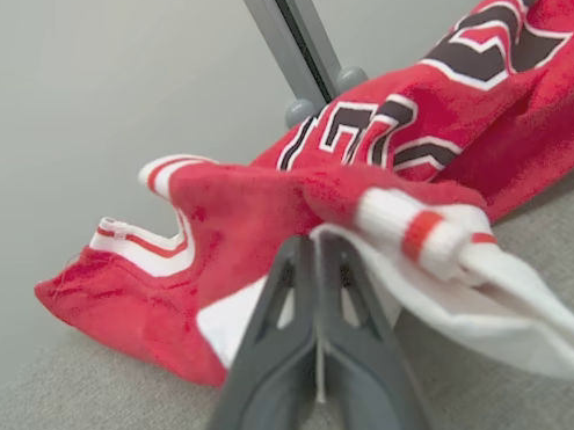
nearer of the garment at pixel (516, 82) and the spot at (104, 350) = the garment at pixel (516, 82)
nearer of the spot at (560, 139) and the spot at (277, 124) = the spot at (560, 139)
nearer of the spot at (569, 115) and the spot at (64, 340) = the spot at (569, 115)
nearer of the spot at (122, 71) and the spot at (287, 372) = the spot at (287, 372)
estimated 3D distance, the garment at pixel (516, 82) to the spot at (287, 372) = 15.4 cm
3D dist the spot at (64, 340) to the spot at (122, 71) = 32.2 cm
